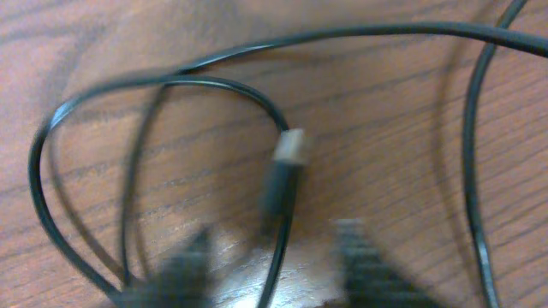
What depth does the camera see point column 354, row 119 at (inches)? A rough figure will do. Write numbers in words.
five inches
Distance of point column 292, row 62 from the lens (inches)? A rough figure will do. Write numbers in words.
five inches
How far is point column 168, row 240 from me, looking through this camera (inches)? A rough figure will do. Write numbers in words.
five inches
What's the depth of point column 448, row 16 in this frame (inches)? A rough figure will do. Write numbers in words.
five inches
